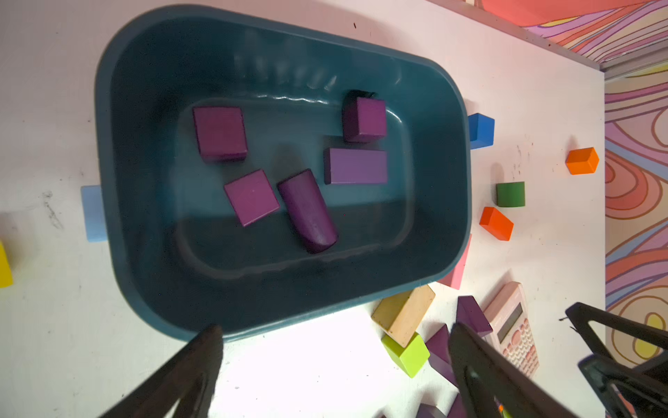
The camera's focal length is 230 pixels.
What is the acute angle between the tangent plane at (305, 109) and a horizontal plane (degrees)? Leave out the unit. 3
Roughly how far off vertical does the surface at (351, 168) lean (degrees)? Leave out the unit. 89
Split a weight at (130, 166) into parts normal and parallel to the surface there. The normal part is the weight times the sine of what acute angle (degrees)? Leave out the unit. 5
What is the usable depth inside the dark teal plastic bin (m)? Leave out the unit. 0.06
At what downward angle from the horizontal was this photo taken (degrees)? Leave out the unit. 66
